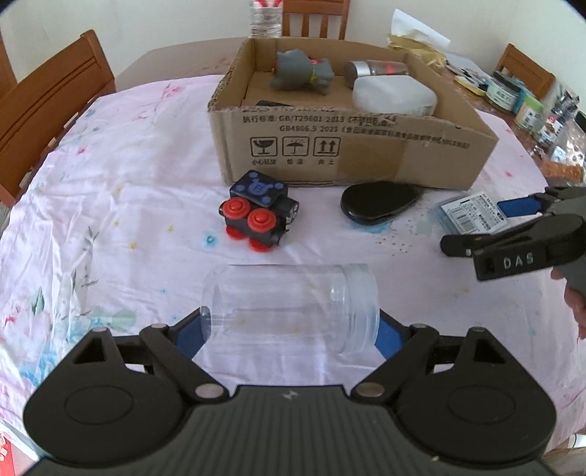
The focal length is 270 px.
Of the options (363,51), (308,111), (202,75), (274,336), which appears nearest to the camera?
(274,336)

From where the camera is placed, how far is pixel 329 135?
18.9cm

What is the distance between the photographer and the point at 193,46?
489 mm

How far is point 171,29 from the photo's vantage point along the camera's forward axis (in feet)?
2.94

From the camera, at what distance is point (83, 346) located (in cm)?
6.9

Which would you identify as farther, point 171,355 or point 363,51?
point 363,51

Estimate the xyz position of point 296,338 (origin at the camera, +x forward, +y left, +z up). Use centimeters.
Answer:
(13.1, -0.3, -4.6)

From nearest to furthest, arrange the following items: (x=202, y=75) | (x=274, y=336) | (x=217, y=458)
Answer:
(x=217, y=458), (x=274, y=336), (x=202, y=75)

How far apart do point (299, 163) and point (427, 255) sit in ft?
0.42

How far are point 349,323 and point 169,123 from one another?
299 mm

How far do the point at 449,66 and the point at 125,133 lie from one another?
733mm

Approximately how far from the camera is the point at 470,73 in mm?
482

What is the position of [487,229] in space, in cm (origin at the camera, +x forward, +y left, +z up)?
(20.9, -18.7, 1.5)

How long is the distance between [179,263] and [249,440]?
0.543ft

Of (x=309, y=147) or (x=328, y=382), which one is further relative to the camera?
(x=309, y=147)

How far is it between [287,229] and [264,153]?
6.2cm

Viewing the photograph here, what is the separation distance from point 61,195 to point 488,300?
0.43 m

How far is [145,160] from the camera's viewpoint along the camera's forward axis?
0.24m

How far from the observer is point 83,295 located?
166 mm

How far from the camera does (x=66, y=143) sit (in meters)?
0.28

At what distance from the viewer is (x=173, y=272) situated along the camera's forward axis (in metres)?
0.18

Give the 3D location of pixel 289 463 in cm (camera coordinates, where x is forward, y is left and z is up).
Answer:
(3.8, 0.0, -3.9)

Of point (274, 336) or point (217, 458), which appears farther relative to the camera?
point (274, 336)
